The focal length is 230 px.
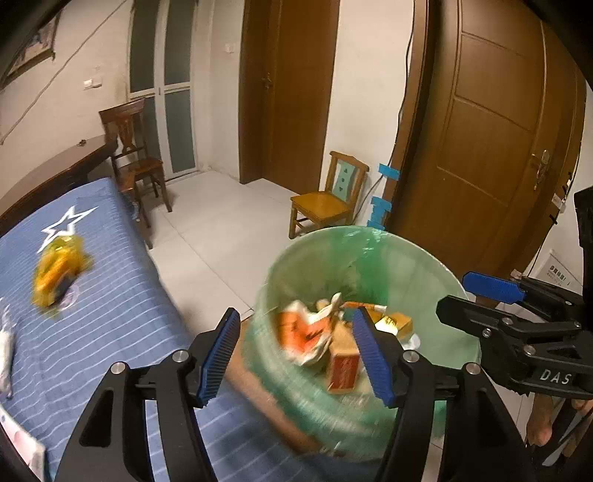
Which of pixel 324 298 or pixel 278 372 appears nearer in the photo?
pixel 278 372

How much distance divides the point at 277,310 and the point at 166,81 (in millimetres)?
2288

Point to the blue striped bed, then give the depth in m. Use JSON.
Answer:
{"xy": [118, 326], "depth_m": 0.141}

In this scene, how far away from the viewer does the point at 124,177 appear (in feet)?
3.65

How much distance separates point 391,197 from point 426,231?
354 millimetres

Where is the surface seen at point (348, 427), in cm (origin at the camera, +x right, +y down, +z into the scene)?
(3.5, 11.9, 11.8)

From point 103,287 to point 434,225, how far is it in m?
1.41

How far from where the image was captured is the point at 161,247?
1245 mm

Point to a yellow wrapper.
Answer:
(55, 274)

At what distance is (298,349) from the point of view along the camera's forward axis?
8.04 inches

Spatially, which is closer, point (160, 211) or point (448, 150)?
point (448, 150)

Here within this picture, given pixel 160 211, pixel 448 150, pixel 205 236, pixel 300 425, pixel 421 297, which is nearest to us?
pixel 300 425

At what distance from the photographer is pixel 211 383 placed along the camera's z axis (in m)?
0.07

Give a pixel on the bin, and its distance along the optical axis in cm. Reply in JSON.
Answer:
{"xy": [375, 241], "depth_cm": 28.3}

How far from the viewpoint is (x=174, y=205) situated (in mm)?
1629

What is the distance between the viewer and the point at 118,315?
0.488 feet

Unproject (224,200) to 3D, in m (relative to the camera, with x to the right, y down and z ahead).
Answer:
(-0.576, -0.415, 1.716)

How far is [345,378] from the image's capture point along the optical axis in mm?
190

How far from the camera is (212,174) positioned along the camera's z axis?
213.9cm

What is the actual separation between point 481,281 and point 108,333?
1.029 ft
